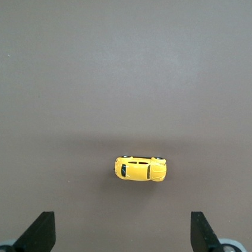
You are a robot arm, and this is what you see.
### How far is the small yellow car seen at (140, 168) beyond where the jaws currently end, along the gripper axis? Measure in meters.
0.280 m

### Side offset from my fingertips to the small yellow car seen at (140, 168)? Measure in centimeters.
right by 1.5 cm

